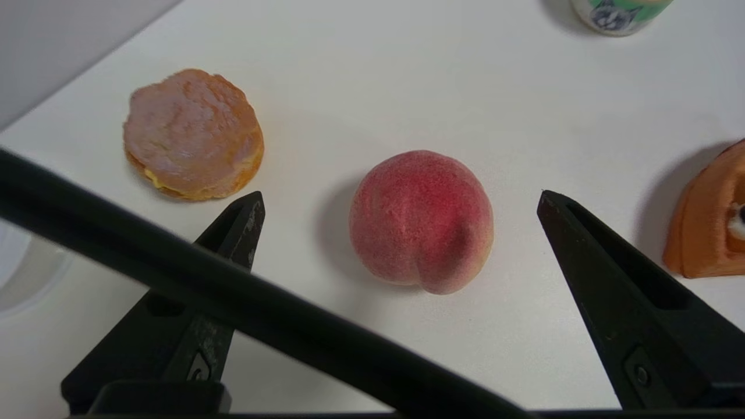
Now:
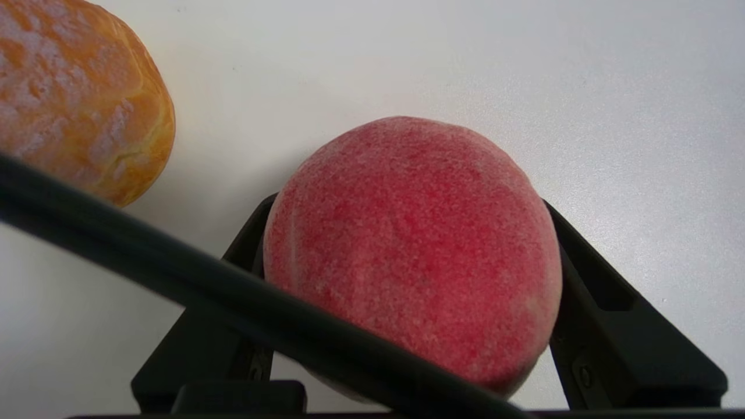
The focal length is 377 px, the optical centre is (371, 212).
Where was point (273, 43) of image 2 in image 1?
[320, 106]
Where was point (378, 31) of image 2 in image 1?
[381, 100]
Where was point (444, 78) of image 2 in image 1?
[419, 127]
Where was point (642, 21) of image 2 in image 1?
[533, 97]
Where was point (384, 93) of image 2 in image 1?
[384, 135]
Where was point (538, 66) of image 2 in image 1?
[474, 121]
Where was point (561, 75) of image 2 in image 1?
[487, 126]
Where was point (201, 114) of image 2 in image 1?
[277, 145]
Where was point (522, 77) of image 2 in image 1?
[464, 127]
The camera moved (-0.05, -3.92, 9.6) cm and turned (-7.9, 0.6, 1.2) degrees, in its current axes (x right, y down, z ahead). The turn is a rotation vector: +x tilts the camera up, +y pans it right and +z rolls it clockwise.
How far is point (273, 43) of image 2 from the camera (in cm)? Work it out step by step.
Match in image 1: (320, 106)
Lens distortion: small
Without the rotation = (320, 106) rotated by (7.9, -0.6, -1.2) degrees = (310, 48)
Disparity in x = 310 - 273 = 37 px
Pixels from centre = 310 - 371 = -61 px
Depth = (focal length * move right - pixels from centre * move ahead) / disparity = (377 * (-0.05) - (-61) * 9.6) / 37 = (-18.85 - (-585.6)) / 37 = 566.75 / 37 = 15.3 cm
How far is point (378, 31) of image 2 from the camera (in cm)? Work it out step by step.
Match in image 1: (381, 100)
Lens distortion: small
Without the rotation = (381, 100) rotated by (7.9, -0.6, -1.2) degrees = (374, 40)
Disparity in y = 40 - 31 = 9 px, too small to triangulate
Depth by eye ~ 14.8 cm
